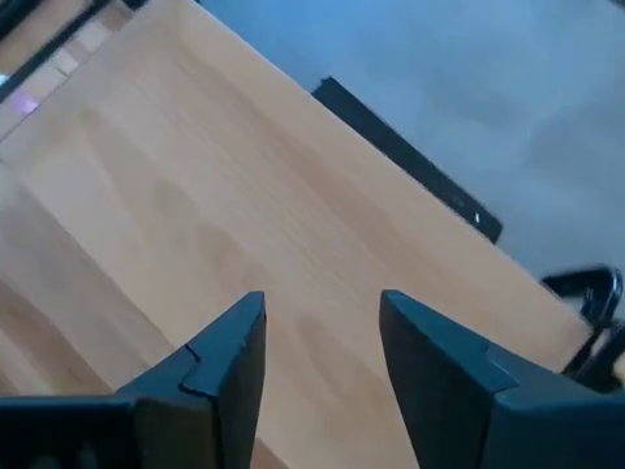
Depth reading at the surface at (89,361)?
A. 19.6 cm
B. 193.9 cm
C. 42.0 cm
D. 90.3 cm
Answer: C
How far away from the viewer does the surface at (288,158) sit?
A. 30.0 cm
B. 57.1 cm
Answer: A
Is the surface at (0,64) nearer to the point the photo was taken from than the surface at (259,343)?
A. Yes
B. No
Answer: B
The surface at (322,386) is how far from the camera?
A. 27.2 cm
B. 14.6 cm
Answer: A
